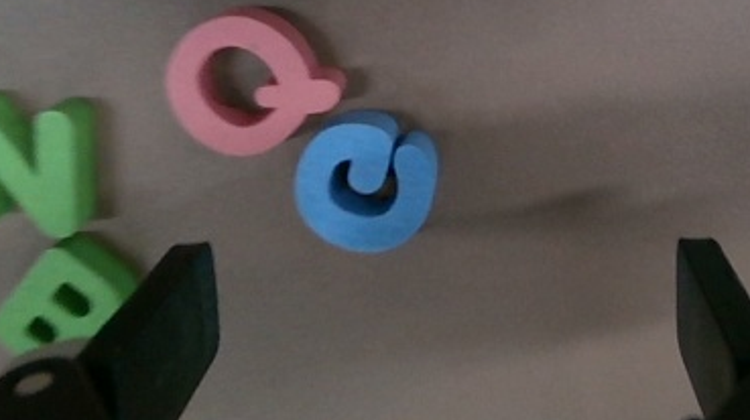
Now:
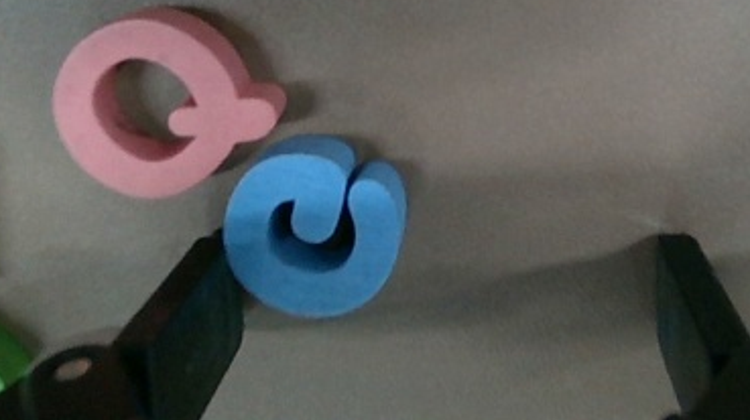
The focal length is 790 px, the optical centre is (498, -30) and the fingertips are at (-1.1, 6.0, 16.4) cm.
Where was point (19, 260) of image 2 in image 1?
[133, 203]
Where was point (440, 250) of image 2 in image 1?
[465, 200]
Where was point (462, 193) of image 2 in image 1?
[482, 156]
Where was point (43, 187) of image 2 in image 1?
[155, 145]
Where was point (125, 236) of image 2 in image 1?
[217, 185]
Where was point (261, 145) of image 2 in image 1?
[326, 116]
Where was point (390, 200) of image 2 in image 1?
[425, 161]
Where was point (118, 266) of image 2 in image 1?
[211, 209]
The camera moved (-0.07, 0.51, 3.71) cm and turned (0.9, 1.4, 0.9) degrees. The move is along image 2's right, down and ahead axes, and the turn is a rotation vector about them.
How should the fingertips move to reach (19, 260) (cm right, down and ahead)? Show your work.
Same point in image 1: (133, 203)
Lens distortion: small
Without the rotation = (133, 203) rotated by (-0.9, -1.4, -0.9) degrees = (111, 225)
Shift in x = 111 - 19 = 92 px
Pixels from centre = 111 - 498 = -387 px
Depth = (focal length * move right - pixels from centre * move ahead) / shift = (790 * (-0.07) - (-387) * 3.71) / 92 = (-55.3 - (-1435.77)) / 92 = 1380.47 / 92 = 15.0 cm
Right of the camera = (x - centre x) * depth / focal length = (19 - 498) * 15.0 / 790 = -9.1 cm
Down from the camera = (y - centre y) * depth / focal length = (260 - (-30)) * 15.0 / 790 = 5.5 cm
From the fingertips = (right, down, depth) - fingertips = (-9.1, 5.5, 15.0) - (-1.1, 6.0, 16.4) = (-8.0, -0.5, -1.4) cm
Is that point where the fingertips would close? no
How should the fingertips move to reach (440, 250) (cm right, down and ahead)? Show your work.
Same point in image 1: (465, 200)
Lens distortion: small
Without the rotation = (465, 200) rotated by (-0.9, -1.4, -0.9) degrees = (449, 214)
Shift in y = 214 - 250 = -36 px
Pixels from centre = 214 - (-30) = 244 px
Depth = (focal length * move down - pixels from centre * move ahead) / shift = (790 * 0.51 - 244 * 3.71) / (-36) = (402.9 - 905.24) / (-36) = -502.34 / (-36) = 14.0 cm
Right of the camera = (x - centre x) * depth / focal length = (440 - 498) * 14.0 / 790 = -1.0 cm
Down from the camera = (y - centre y) * depth / focal length = (250 - (-30)) * 14.0 / 790 = 5.0 cm
From the fingertips = (right, down, depth) - fingertips = (-1.0, 5.0, 14.0) - (-1.1, 6.0, 16.4) = (0.1, -1.0, -2.4) cm
Is that point where the fingertips would close? maybe
